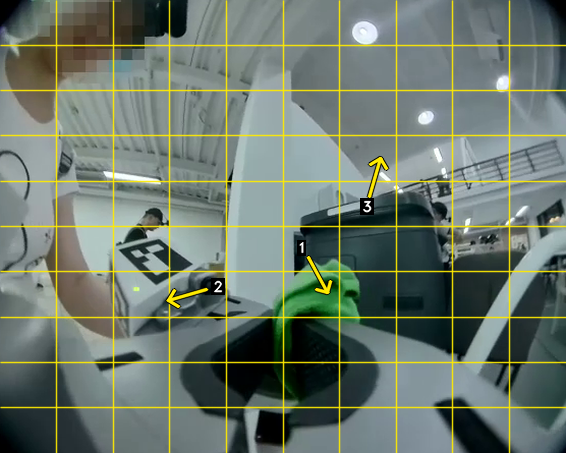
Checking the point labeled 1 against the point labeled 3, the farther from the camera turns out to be the point labeled 3.
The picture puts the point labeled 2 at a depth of 9.2 centimeters.
